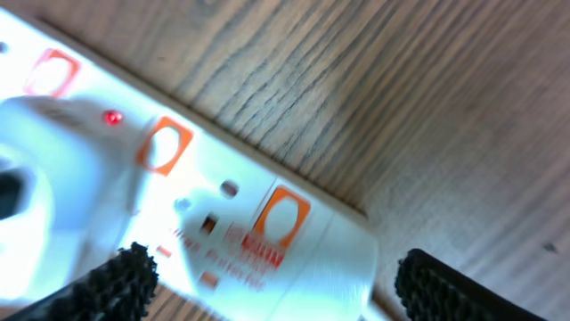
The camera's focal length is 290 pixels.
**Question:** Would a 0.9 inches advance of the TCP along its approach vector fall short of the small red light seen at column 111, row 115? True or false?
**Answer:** True.

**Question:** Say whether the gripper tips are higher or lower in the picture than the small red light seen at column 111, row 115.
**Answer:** Lower.

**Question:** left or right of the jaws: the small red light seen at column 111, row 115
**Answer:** left

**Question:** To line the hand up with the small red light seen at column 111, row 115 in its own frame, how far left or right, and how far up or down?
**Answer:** 2.6 inches left and 1.6 inches up.

